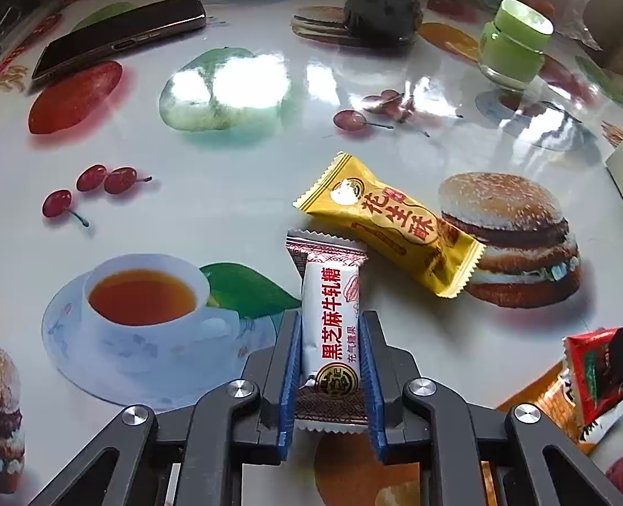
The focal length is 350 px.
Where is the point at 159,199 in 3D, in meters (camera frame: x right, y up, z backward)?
(-0.074, 0.025, -0.156)

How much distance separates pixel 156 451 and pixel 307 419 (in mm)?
52

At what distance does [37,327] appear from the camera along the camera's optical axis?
0.122 metres

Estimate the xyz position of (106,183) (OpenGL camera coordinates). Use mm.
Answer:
(-110, 36, -159)

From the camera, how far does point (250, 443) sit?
2.71 inches

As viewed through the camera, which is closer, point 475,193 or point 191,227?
point 191,227

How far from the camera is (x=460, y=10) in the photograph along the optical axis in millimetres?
297

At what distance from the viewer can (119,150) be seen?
169 millimetres

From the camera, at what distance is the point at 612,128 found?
0.748ft

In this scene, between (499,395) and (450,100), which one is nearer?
(499,395)

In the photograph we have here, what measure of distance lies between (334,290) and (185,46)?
0.222 metres

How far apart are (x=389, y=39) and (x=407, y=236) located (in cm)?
19.5

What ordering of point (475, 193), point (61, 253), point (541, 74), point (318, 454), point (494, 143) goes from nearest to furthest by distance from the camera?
point (318, 454), point (61, 253), point (475, 193), point (494, 143), point (541, 74)

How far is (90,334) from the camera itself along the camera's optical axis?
0.125 metres

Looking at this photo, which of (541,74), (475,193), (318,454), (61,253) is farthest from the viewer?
(541,74)

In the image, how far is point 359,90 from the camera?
7.95 inches

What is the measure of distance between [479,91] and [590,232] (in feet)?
0.430

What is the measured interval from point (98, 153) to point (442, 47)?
277 mm

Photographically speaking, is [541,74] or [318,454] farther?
[541,74]

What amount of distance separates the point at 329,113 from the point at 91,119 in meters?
0.155

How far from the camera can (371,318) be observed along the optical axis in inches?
4.52

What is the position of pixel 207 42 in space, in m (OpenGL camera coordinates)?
(-0.081, 0.159, -0.220)

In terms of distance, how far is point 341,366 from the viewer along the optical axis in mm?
107
